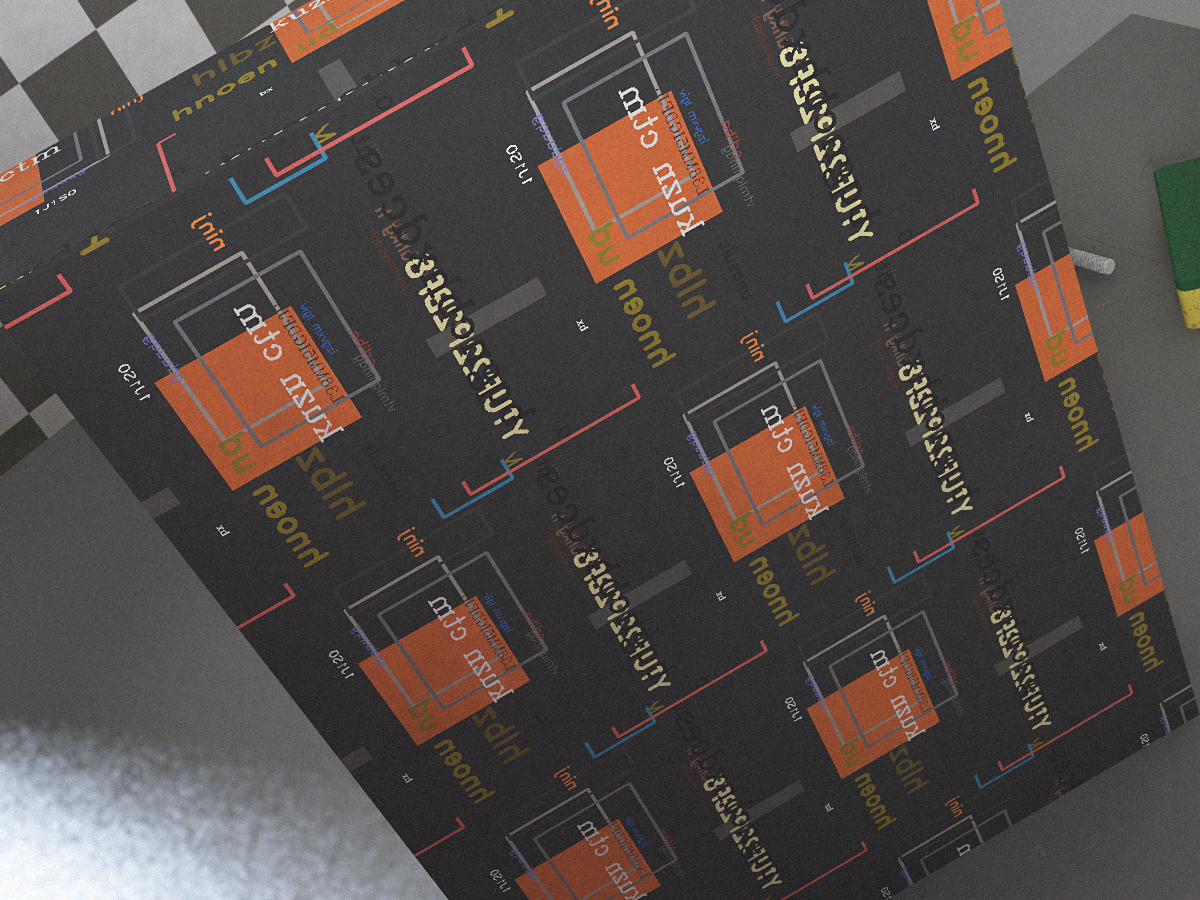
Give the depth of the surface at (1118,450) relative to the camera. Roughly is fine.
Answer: 42 centimetres
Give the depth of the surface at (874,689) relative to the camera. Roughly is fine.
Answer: 44 centimetres
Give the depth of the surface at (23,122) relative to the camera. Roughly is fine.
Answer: 86 centimetres
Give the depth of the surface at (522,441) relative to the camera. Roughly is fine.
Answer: 36 centimetres
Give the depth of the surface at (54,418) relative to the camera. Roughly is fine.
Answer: 92 centimetres
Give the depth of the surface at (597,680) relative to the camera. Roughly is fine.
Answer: 41 centimetres
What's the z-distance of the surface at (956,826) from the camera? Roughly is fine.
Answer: 48 centimetres
